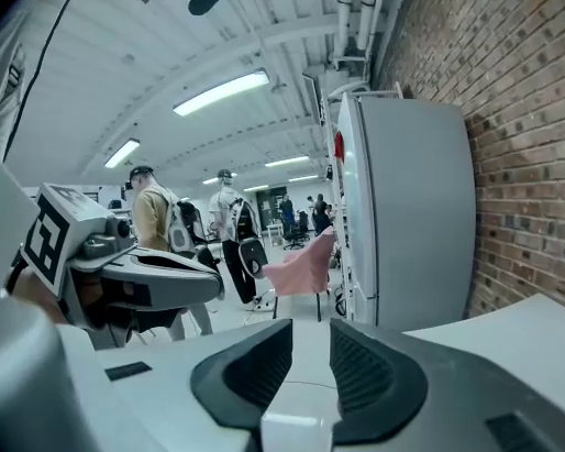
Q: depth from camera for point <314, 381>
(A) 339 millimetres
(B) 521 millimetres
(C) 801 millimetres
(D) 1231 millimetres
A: (C)
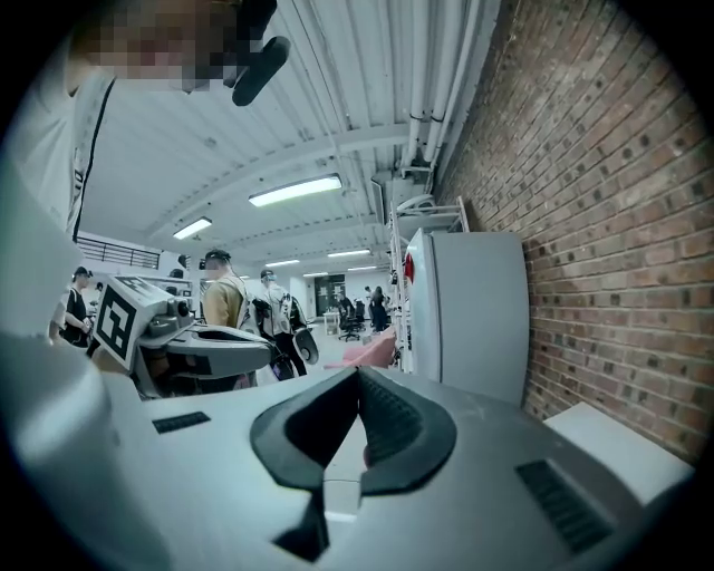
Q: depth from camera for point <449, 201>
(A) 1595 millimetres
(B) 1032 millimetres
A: (A)
